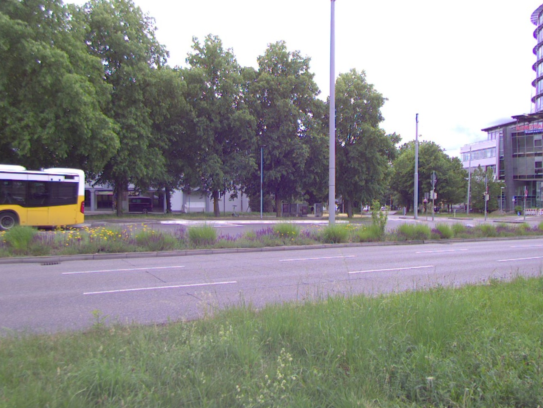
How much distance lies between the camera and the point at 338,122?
40526 millimetres

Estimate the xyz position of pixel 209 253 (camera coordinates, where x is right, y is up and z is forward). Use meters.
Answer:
(-2.06, -1.58, 13.84)

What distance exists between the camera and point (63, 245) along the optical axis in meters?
13.1

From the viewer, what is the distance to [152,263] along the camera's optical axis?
10934mm

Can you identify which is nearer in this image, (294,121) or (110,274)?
(110,274)

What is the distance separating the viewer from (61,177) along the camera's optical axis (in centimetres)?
2063

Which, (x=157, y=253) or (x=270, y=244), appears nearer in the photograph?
(x=157, y=253)

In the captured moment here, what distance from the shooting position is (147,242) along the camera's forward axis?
1431 cm

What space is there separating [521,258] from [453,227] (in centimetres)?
1071

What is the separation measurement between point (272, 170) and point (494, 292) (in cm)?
3107

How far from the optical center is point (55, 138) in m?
22.9

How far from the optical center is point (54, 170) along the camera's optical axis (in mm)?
20533

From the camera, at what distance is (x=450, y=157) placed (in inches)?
2879

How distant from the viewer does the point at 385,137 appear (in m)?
38.0

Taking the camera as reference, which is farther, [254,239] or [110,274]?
[254,239]

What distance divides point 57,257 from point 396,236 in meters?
14.7

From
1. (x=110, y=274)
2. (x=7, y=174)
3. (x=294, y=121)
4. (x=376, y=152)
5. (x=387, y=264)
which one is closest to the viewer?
(x=110, y=274)

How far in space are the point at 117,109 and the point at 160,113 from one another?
9.74 feet

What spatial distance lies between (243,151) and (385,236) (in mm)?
18728

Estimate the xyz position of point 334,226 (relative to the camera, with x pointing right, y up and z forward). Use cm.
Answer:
(278, -96, 1864)

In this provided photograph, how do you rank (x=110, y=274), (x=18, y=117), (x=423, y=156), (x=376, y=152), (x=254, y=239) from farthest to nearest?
(x=423, y=156), (x=376, y=152), (x=18, y=117), (x=254, y=239), (x=110, y=274)

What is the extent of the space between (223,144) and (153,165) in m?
8.28

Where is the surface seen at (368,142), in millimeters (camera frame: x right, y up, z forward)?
(9193, 5572, 40067)
